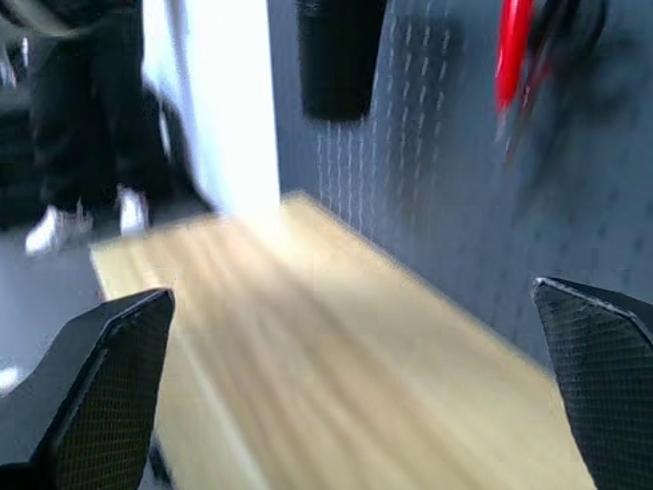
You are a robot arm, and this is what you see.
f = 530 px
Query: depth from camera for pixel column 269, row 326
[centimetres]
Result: 48.9 cm
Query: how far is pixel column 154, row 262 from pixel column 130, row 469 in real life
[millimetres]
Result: 555 mm
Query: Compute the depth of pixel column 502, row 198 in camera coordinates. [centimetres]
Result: 42.6 cm
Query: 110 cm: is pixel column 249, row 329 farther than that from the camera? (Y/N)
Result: N
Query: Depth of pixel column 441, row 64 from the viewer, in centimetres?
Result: 44.2 cm
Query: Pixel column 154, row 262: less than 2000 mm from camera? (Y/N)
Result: Y
